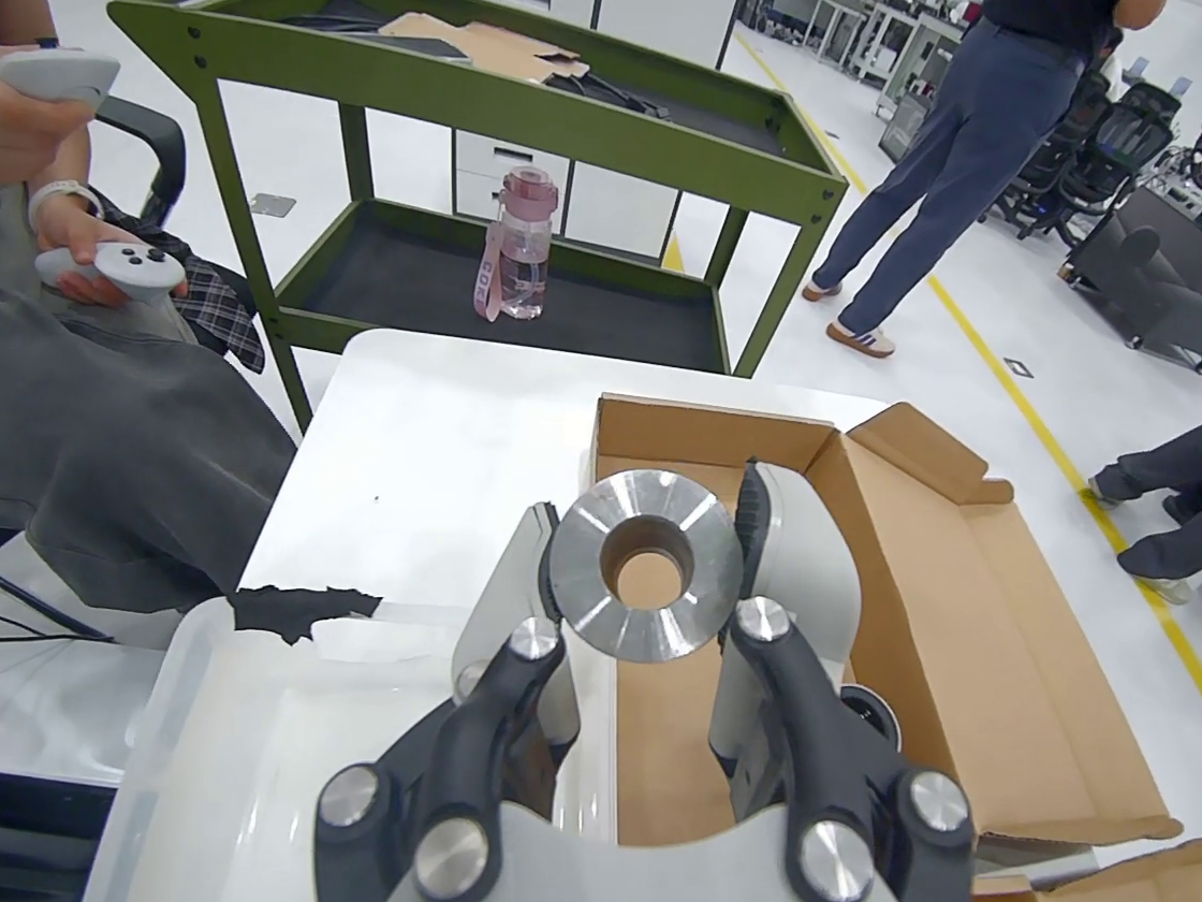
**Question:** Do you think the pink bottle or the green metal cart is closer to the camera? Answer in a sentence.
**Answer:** The green metal cart is closer to the camera.

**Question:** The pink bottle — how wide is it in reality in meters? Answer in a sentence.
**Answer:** It measures about 0.096 meters.

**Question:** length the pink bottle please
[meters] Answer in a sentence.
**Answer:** I make the pink bottle about 0.220 meters.

